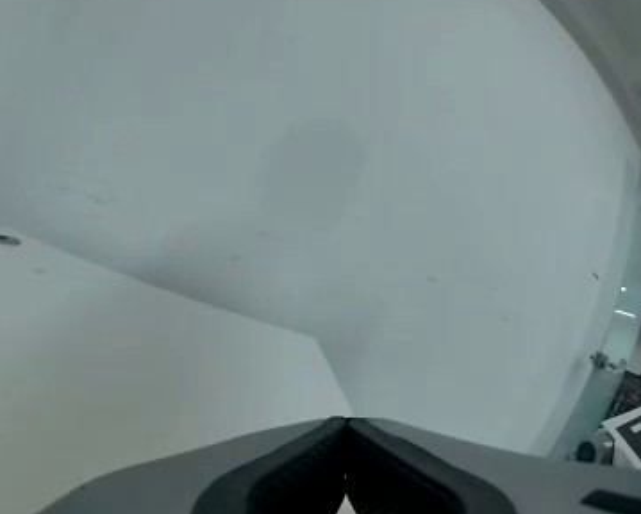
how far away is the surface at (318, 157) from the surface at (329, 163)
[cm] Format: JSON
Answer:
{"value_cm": 3.0}
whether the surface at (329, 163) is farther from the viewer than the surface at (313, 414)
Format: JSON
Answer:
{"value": true}
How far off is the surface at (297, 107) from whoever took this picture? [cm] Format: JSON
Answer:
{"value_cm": 64.3}
